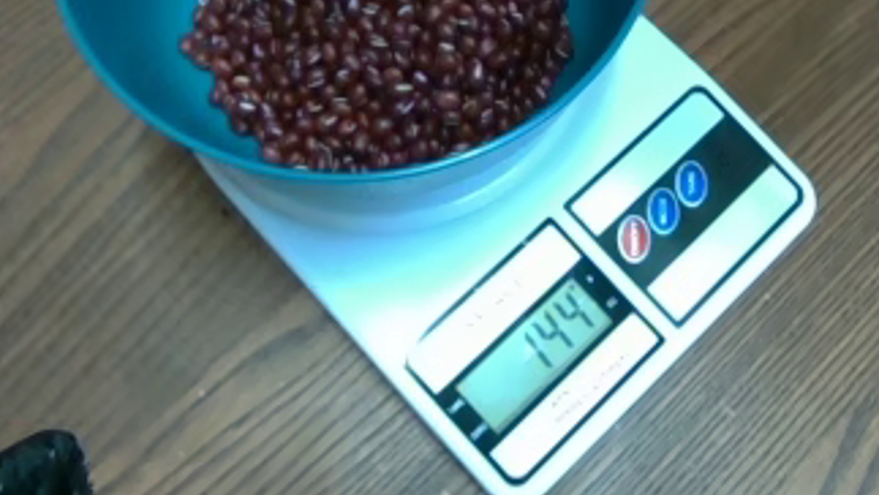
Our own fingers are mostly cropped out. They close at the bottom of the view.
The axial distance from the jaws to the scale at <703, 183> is 20.4 cm.
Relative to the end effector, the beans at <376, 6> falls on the left.
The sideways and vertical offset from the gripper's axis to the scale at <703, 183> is 6.1 cm to the right and 6.7 cm down.
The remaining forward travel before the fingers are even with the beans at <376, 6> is 20.2 cm.
